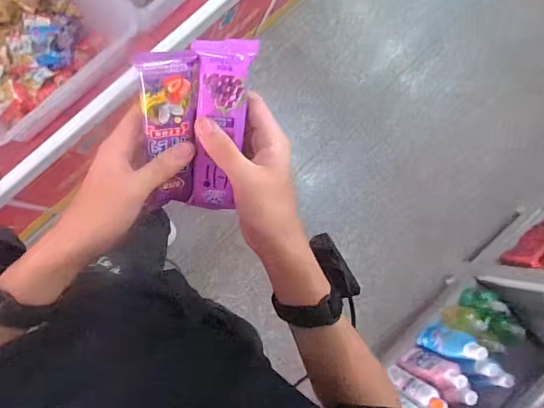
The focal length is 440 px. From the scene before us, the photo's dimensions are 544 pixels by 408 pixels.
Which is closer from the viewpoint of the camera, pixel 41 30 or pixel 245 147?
pixel 245 147

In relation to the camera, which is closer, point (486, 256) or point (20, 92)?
point (20, 92)

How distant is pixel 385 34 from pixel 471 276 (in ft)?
3.255

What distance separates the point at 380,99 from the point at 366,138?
0.536ft

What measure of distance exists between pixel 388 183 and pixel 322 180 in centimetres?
25.5

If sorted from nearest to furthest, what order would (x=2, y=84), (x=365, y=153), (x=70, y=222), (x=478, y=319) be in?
(x=70, y=222) < (x=2, y=84) < (x=478, y=319) < (x=365, y=153)

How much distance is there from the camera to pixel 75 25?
2.530 feet

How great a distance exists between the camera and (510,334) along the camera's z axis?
5.074 feet

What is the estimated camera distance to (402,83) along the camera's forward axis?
191.3cm

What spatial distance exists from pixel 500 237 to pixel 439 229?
0.214 meters

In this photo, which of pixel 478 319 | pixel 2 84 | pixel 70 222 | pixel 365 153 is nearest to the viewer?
pixel 70 222

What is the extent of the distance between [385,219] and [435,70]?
638 millimetres

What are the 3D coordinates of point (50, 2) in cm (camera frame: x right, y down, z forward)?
(-39.7, -36.0, 75.4)

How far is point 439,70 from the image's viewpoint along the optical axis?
1.896 meters

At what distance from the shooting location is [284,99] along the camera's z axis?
167.1 cm

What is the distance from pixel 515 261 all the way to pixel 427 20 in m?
0.957

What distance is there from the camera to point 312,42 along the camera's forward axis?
1667mm

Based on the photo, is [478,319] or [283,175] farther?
[478,319]

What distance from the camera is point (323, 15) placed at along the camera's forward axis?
1.717 metres

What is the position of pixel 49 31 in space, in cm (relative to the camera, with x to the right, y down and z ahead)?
(-39.9, -30.8, 75.0)

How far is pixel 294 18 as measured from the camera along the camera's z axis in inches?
64.00

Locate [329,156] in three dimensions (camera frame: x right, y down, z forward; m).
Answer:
(0.205, -0.174, 1.725)

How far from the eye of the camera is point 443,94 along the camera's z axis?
6.324ft
